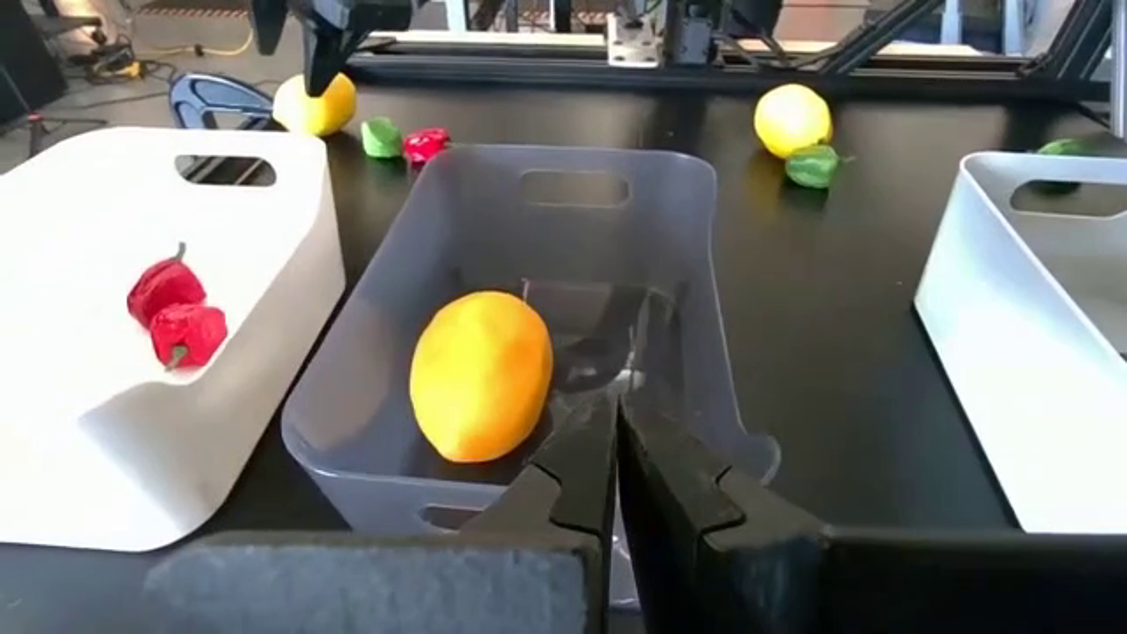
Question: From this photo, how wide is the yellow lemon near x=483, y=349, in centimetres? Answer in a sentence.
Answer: The breadth of the yellow lemon near x=483, y=349 is about 5.3 cm.

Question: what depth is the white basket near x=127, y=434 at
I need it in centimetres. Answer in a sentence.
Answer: Seen from the camera, the white basket near x=127, y=434 lies at a depth of 17.4 cm.

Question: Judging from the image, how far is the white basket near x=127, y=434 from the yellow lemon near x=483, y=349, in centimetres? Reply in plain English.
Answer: Straight-line distance, the white basket near x=127, y=434 to the yellow lemon near x=483, y=349: 11.3 cm.

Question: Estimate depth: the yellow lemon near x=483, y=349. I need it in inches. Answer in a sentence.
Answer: Relative to the camera, the yellow lemon near x=483, y=349 sits at a depth of 8.3 in.

